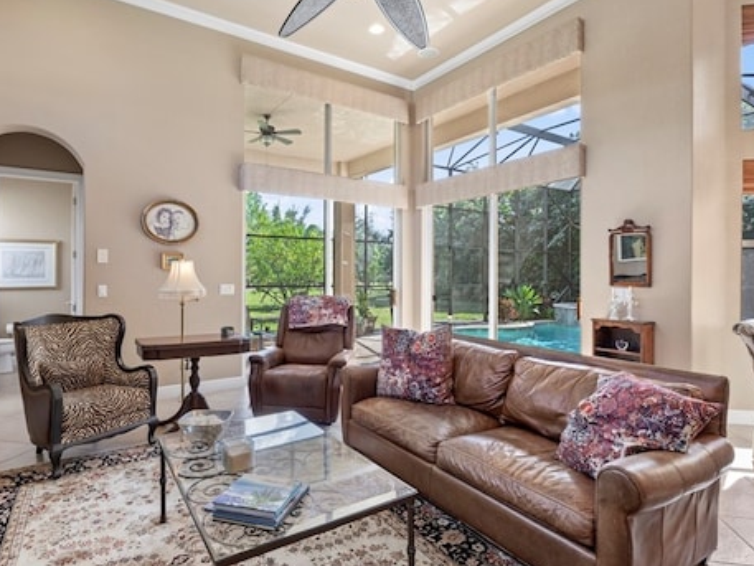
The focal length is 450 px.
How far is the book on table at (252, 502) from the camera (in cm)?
156.9
